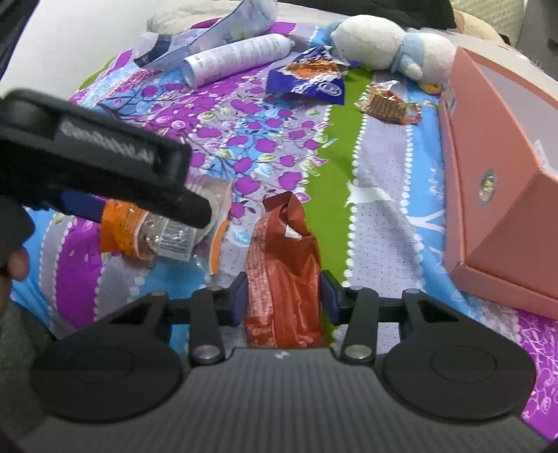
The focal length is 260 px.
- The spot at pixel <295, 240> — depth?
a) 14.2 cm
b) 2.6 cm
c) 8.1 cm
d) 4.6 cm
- a) 14.2 cm
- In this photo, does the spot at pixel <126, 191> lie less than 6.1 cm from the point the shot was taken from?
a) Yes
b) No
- b) No
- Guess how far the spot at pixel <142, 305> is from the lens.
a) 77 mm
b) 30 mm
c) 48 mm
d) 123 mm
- a) 77 mm
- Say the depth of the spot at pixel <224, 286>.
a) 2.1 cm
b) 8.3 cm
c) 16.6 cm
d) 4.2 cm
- c) 16.6 cm
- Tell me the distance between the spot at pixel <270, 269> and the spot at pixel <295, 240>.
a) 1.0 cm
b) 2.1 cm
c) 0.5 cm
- b) 2.1 cm
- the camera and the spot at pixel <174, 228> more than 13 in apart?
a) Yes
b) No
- b) No
